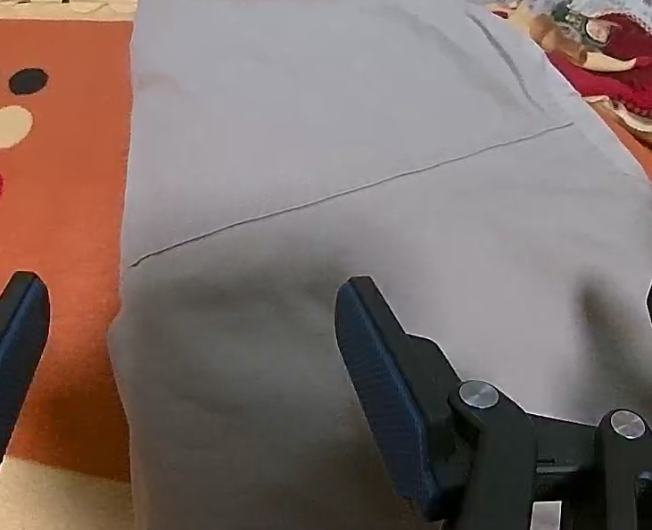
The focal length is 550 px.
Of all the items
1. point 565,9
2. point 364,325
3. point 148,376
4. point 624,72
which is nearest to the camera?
point 364,325

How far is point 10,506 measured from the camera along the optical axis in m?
0.158

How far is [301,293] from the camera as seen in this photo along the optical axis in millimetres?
160

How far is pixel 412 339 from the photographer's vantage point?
102 mm

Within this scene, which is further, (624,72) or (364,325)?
(624,72)

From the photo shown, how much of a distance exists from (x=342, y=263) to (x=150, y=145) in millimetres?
85

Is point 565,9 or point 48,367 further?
point 565,9

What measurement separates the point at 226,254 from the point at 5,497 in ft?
0.390

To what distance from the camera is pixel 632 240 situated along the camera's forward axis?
18.3 cm

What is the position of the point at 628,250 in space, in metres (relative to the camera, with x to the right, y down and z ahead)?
(0.112, 0.000, 0.181)

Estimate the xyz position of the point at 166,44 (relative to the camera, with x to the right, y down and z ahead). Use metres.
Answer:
(-0.069, -0.097, 0.220)

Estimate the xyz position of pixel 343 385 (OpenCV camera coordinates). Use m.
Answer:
(0.006, 0.032, 0.146)

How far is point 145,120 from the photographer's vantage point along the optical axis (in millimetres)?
198

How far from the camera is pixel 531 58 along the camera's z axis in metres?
0.233

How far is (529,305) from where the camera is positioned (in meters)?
0.167

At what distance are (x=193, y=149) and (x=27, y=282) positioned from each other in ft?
0.328

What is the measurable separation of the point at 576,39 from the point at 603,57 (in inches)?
1.60

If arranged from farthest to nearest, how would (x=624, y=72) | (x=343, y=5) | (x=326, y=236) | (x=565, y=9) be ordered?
(x=565, y=9), (x=624, y=72), (x=343, y=5), (x=326, y=236)

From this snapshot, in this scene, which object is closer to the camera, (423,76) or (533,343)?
(533,343)

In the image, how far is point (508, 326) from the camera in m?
0.162

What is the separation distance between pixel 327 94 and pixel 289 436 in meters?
0.130

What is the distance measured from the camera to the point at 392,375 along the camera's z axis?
0.310 ft

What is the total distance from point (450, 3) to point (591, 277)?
0.152m
